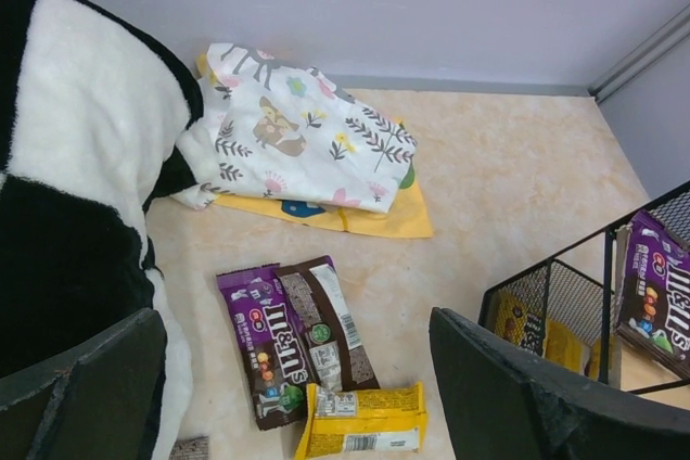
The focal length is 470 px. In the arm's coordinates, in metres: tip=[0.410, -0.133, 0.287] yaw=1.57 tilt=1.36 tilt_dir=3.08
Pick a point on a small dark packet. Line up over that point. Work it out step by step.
Small dark packet: at (340, 360)
Going straight down, the gripper lands at: (193, 430)
Offset right in the picture: about 0.120 m
Offset up in the picture: about 0.063 m
Picture right, in the arm's axes = (cos(yaw), sin(yaw)) = (cos(1.57), sin(1.57)) = (0.001, 1.000)
Picture up, in the arm's axes = (-sin(yaw), cos(yaw)) = (-1.000, 0.001)
Move = offset right * picture right + offset up * picture up = 0.120 * (0.001, 1.000) + 0.063 * (-1.000, 0.001) = (-0.063, 0.120) m
New position = tip + move = (0.410, -0.133) + (-0.063, 0.120) = (0.347, -0.013) m
Length of the move = sqrt((-0.063)^2 + 0.120^2) = 0.136 m
Lined up to begin with (within 0.02 m)? 0.136 >= 0.02, so no
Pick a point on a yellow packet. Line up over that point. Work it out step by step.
Yellow packet: at (359, 420)
Going straight down, the gripper lands at: (193, 430)
Offset right in the picture: about 0.134 m
Offset up in the picture: about 0.011 m
Picture right, in the arm's axes = (cos(yaw), sin(yaw)) = (cos(1.57), sin(1.57)) = (0.001, 1.000)
Picture up, in the arm's axes = (-sin(yaw), cos(yaw)) = (-1.000, 0.001)
Move = offset right * picture right + offset up * picture up = 0.134 * (0.001, 1.000) + 0.011 * (-1.000, 0.001) = (-0.011, 0.134) m
New position = tip + move = (0.410, -0.133) + (-0.011, 0.134) = (0.399, 0.001) m
Length of the move = sqrt((-0.011)^2 + 0.134^2) = 0.134 m
Lined up to begin with (within 0.02 m)? 0.134 >= 0.02, so no
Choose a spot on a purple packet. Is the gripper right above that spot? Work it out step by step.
Purple packet: at (263, 315)
Going straight down, the gripper lands at: (193, 430)
Offset right in the picture: about 0.048 m
Offset up in the picture: about 0.097 m
Picture right, in the arm's axes = (cos(yaw), sin(yaw)) = (cos(1.57), sin(1.57)) = (0.001, 1.000)
Picture up, in the arm's axes = (-sin(yaw), cos(yaw)) = (-1.000, 0.001)
Move = offset right * picture right + offset up * picture up = 0.048 * (0.001, 1.000) + 0.097 * (-1.000, 0.001) = (-0.097, 0.048) m
New position = tip + move = (0.410, -0.133) + (-0.097, 0.048) = (0.313, -0.085) m
Length of the move = sqrt((-0.097)^2 + 0.048^2) = 0.108 m
Lined up (within 0.02 m)? 0.108 >= 0.02, so no
